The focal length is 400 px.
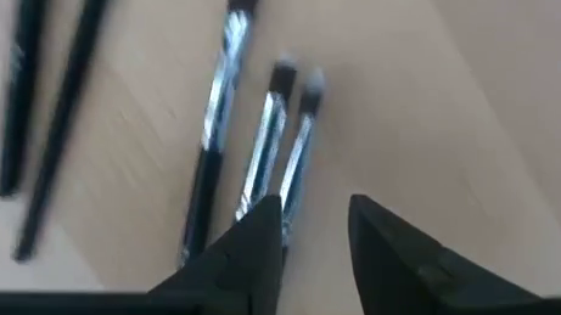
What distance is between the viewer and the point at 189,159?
4.96 inches

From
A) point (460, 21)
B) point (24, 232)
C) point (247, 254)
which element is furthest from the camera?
point (24, 232)

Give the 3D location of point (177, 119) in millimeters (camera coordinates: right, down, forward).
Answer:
(-33, -12, 125)

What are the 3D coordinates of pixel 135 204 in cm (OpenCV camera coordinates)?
(-4.7, 1.5, 12.9)

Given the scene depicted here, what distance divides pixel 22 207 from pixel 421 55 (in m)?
0.138

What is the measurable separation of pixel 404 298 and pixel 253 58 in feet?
0.265

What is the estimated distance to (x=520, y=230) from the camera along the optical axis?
11.6 centimetres

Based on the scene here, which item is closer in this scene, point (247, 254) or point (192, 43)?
point (247, 254)

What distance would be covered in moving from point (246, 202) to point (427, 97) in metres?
0.063

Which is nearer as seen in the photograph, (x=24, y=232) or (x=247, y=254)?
(x=247, y=254)

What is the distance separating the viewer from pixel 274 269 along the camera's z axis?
7.9 cm

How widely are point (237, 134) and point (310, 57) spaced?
0.106ft

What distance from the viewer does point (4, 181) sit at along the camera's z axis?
5.19 inches

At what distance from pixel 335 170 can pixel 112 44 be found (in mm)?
81

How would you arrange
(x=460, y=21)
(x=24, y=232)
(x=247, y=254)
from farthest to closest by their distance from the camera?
(x=24, y=232) > (x=460, y=21) > (x=247, y=254)

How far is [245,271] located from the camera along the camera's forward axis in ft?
0.210

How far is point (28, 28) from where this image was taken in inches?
4.92

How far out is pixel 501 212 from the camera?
4.55 inches

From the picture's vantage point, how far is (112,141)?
0.128 m

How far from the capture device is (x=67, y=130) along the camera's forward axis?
129mm

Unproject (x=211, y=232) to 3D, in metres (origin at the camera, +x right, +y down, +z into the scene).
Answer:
(-0.023, 0.025, 0.129)

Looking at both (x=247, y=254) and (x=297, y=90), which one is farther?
(x=297, y=90)

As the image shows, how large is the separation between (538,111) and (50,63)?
151 mm
